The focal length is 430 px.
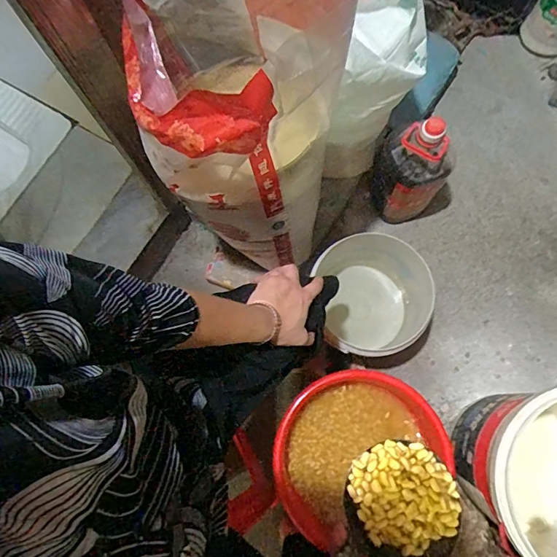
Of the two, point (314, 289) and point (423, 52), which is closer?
point (314, 289)

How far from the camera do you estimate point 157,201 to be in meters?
1.144

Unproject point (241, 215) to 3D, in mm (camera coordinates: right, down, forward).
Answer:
(-68, -117, 808)

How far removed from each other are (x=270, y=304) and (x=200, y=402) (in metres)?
0.167

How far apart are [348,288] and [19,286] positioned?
2.914 feet

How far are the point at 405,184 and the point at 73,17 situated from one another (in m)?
0.732

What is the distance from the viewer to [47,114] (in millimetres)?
1397

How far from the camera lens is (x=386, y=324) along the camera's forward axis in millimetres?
1124

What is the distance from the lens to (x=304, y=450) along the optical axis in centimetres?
90.3

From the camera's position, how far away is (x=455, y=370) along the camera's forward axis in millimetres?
1120

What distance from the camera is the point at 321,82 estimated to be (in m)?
0.573

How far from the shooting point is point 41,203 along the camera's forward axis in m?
1.297

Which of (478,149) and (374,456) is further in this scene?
(478,149)

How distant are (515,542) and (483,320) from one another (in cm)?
57.0

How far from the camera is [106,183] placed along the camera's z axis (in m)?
1.231

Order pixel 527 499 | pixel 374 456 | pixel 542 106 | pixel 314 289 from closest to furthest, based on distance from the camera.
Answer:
pixel 374 456 < pixel 314 289 < pixel 527 499 < pixel 542 106

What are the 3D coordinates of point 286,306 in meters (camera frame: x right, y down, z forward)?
(0.012, 0.042, 0.643)

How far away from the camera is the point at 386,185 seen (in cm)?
104.3

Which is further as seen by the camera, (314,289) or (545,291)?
(545,291)

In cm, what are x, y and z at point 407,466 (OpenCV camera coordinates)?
(12.8, 18.7, 43.1)

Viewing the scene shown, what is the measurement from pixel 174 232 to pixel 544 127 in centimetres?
113.2

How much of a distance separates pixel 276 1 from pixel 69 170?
0.868m

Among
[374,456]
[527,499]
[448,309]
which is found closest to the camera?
[374,456]
